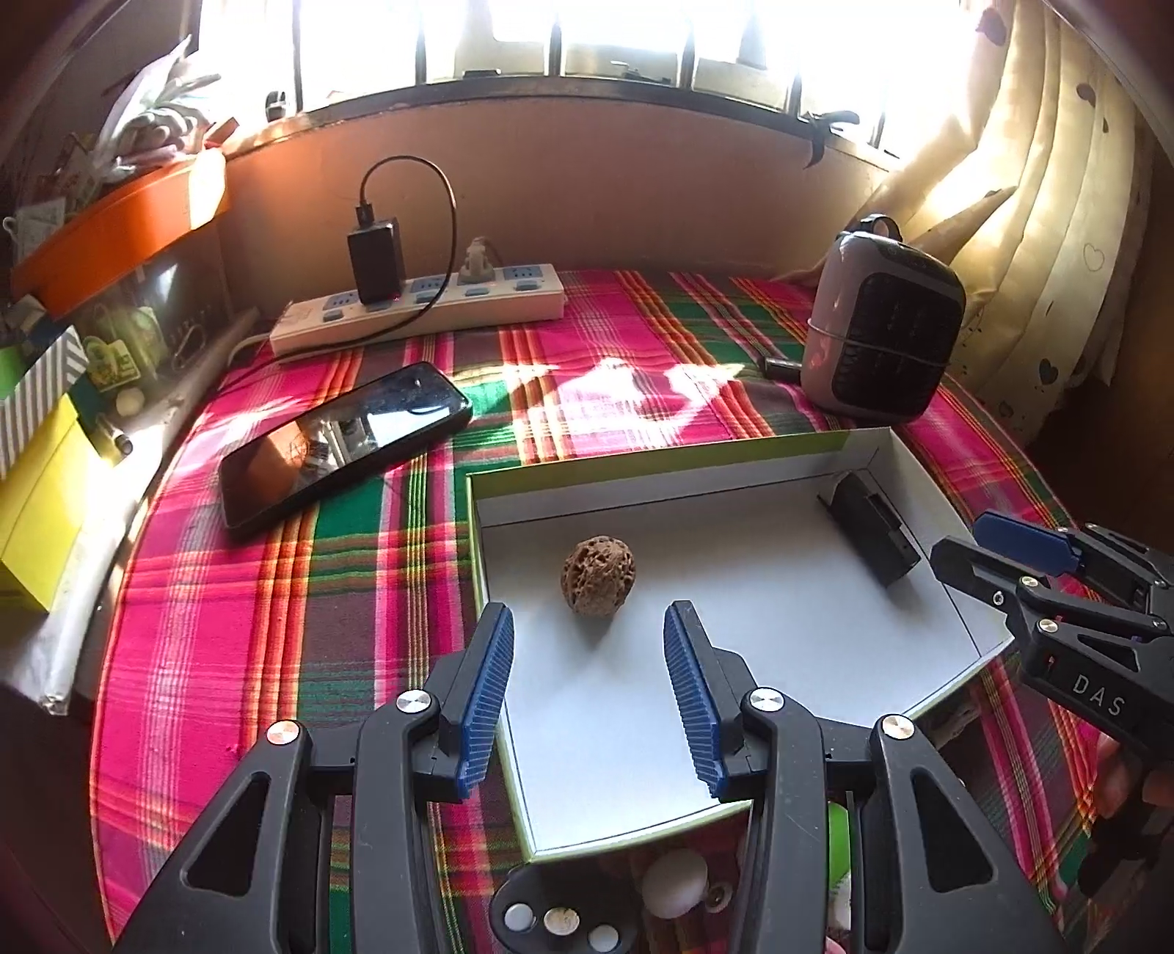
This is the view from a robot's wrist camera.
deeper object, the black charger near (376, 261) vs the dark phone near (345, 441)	the black charger
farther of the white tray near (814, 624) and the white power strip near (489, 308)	the white power strip
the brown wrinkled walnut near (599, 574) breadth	27mm
